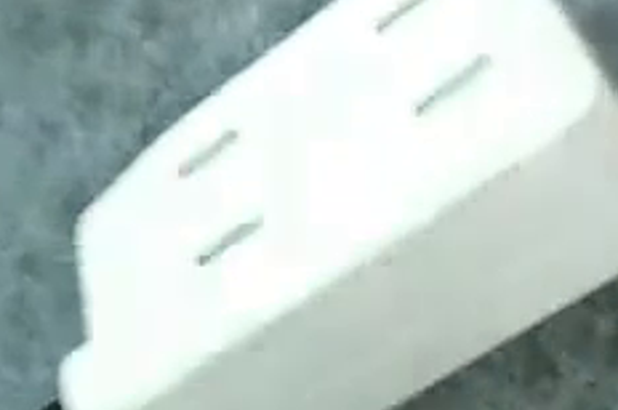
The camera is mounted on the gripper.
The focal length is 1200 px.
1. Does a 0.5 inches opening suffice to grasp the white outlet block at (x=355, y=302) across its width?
no
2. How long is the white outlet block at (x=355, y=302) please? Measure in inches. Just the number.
2.2
